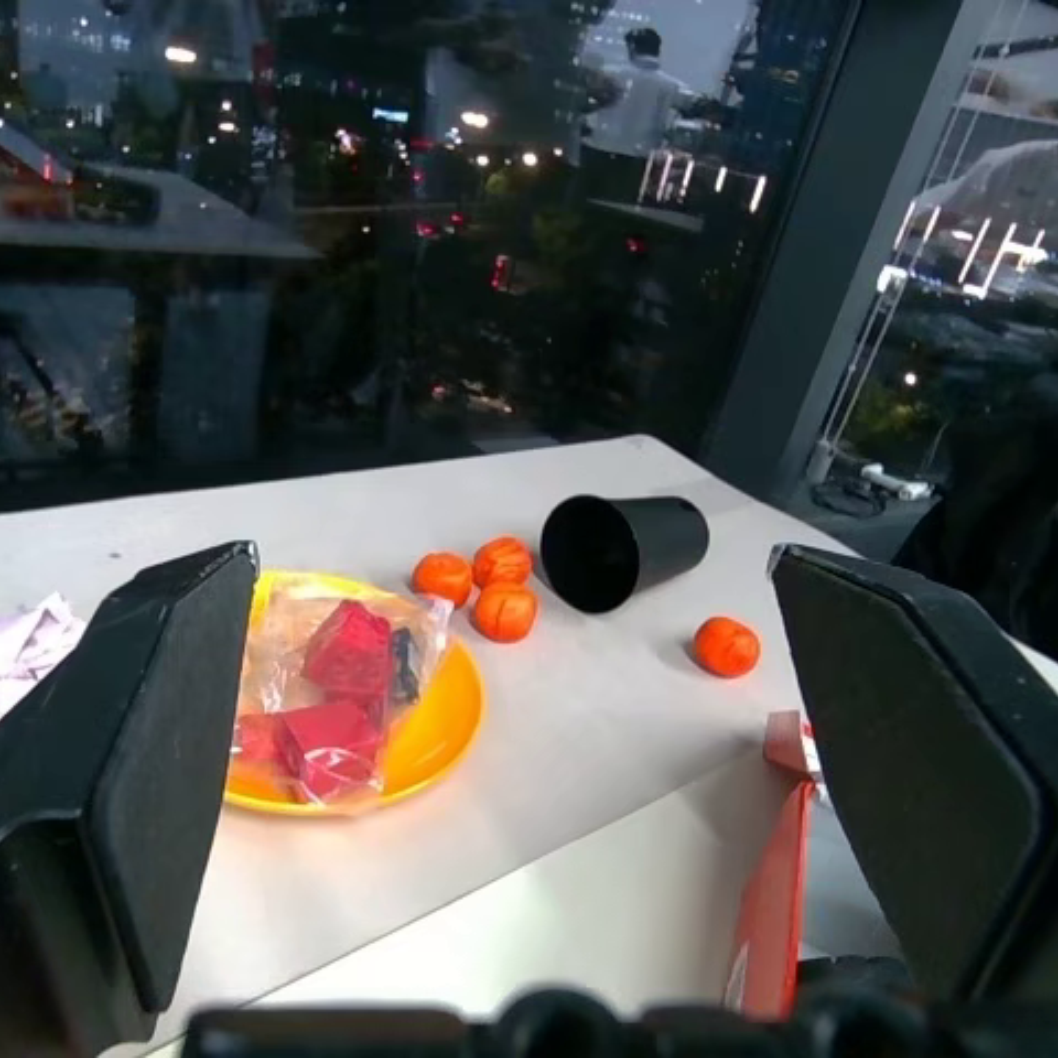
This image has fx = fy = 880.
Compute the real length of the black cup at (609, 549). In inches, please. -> 4.8 inches
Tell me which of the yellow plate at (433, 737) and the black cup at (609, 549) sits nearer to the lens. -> the yellow plate
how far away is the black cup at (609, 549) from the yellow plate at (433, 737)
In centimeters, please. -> 25.7 centimeters
